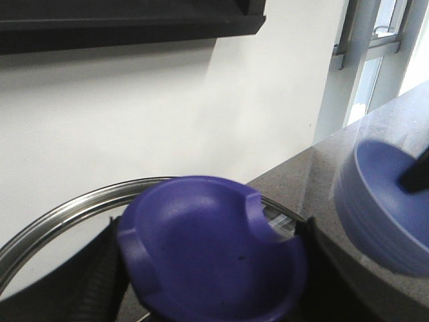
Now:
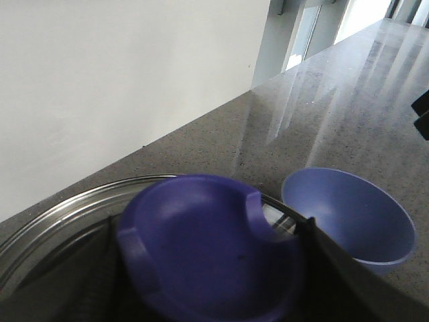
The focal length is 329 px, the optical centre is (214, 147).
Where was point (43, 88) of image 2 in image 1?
[148, 157]
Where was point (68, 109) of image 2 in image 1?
[163, 171]
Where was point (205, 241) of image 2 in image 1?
moved
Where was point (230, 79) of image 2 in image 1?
[292, 138]
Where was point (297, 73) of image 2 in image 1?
[359, 128]
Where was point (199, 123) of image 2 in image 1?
[264, 178]
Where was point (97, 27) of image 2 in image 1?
[187, 109]
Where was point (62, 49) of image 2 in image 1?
[162, 128]
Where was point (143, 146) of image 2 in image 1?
hidden
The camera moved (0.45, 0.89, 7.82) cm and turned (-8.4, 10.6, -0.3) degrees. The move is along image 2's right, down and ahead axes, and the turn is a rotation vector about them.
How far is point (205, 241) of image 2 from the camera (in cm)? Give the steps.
In image 1: it moved, so can't triangulate
Depth ≈ 11.6 cm
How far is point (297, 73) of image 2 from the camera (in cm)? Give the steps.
In image 1: (359, 128)
Lens distortion: small
Corrected for the turn = (359, 128) rotated by (8.4, -10.6, 0.3) degrees = (293, 82)
Disparity in y = 82 − 73 = 9 px, too small to triangulate
Depth ≈ 94.5 cm
